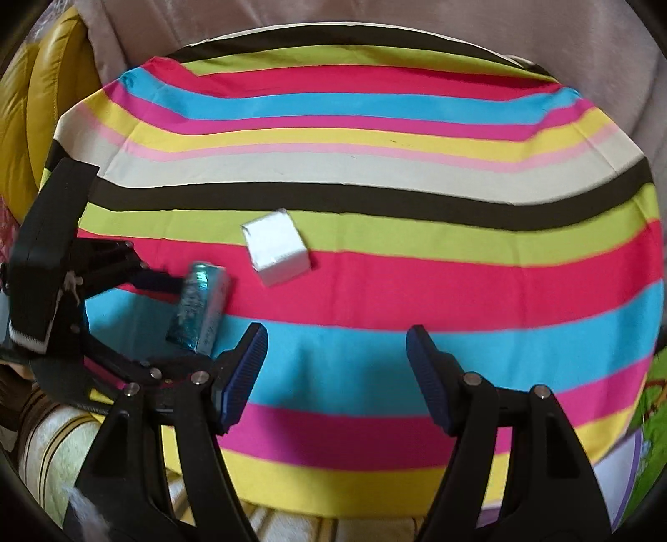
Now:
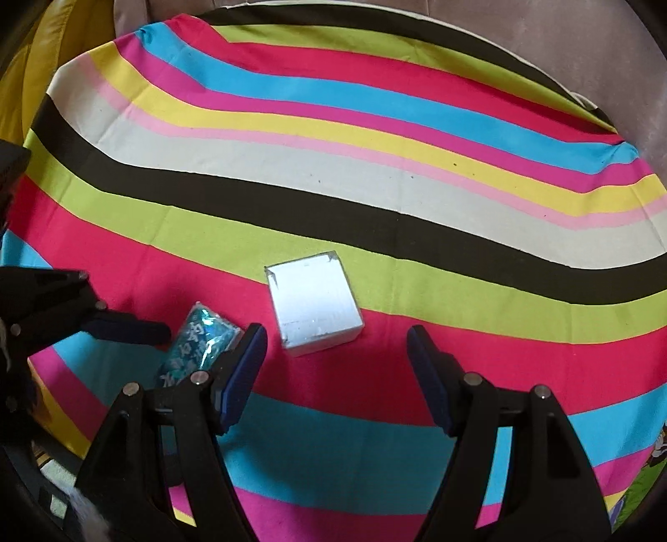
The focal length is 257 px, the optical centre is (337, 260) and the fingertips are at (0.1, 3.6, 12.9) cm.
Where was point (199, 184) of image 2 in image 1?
[192, 191]
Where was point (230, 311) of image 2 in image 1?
[221, 262]
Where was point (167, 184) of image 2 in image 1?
[168, 196]
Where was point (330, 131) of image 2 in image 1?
[289, 135]
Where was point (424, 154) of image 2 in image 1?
[365, 137]
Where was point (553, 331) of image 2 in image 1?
[498, 256]
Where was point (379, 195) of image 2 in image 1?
[327, 174]
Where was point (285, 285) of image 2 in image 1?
[253, 233]
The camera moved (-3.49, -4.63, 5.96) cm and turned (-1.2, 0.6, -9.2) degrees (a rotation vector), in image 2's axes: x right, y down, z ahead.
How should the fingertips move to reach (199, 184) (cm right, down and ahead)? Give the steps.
Same point in image 1: (192, 191)
Lens distortion: too large to triangulate
Estimated depth ≈ 20.3 cm
Right of the camera ≈ -12.7 cm
Down from the camera ≈ -6.9 cm
From the fingertips = (right, down, depth) − fingertips = (-12.7, -6.9, 20.3) − (0.1, 3.6, 12.9) = (-12.8, -10.5, 7.4) cm
Would the fingertips close on that exact spot? no
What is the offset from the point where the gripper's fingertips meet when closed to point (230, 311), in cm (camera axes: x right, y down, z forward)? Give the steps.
Same point in image 1: (221, 262)
Lens distortion: small
With the camera's turn undone = (221, 262) rotated by (1.2, -0.6, 9.2) degrees = (219, 238)
Shift in y = 238 − 311 = -73 px
Pixels from centre = 238 − 260 = -22 px
Depth = (focal length × move down − pixels from centre × move ahead) / shift = (257 × (-4.63) − (-22) × 5.96) / (-73) = (-1189.91 − (-131.12)) / (-73) = -1058.79 / (-73) = 14.5 cm
Right of the camera ≈ -6.5 cm
Down from the camera ≈ 3.1 cm
From the fingertips = (right, down, depth) − fingertips = (-6.5, 3.1, 14.5) − (0.1, 3.6, 12.9) = (-6.6, -0.5, 1.6) cm
Would the fingertips close on that exact spot? no
